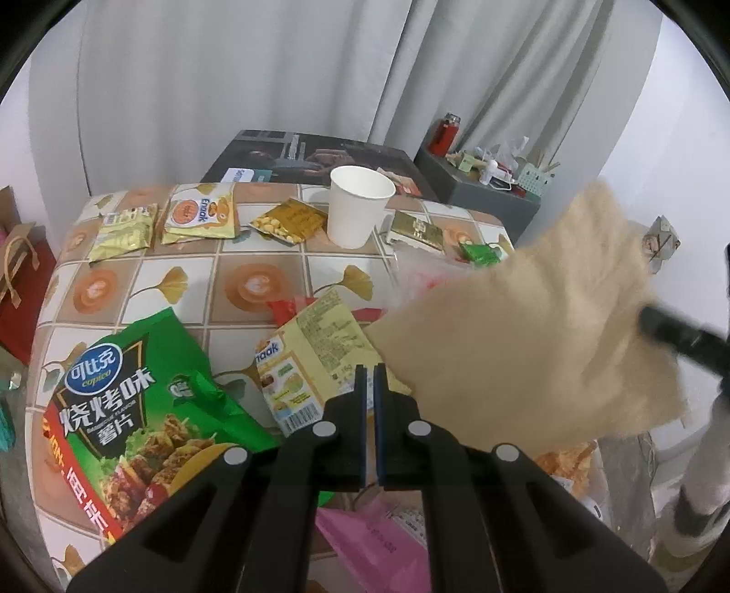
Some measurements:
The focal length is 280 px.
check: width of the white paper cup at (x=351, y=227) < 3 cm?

no

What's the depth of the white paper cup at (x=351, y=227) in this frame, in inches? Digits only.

12.1

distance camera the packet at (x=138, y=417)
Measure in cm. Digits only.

10.9

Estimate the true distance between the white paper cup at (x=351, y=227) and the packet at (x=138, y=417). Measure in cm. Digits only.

27.2

